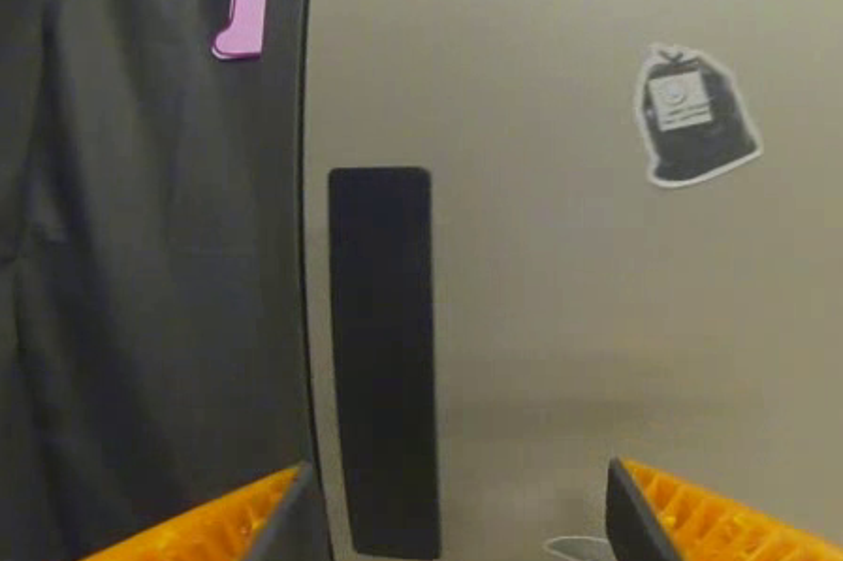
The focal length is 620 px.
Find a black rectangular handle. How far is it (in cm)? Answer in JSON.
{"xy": [382, 339], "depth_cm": 18.1}
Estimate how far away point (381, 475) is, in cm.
17.8
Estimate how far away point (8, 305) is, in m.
0.728
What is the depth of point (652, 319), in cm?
18.0
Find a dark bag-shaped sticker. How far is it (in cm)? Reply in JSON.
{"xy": [693, 119], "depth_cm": 18.2}
